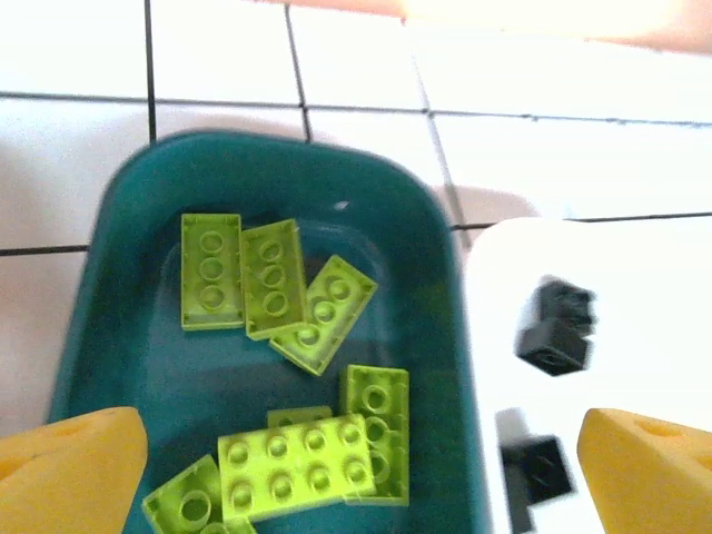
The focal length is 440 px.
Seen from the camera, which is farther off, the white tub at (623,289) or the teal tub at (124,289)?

white tub

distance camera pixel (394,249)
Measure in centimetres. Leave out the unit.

26.6

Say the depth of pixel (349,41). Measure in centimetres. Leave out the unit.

34.6

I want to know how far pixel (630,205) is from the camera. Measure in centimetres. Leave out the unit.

37.0

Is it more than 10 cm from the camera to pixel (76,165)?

Yes.

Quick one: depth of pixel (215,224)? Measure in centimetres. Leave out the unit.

24.4

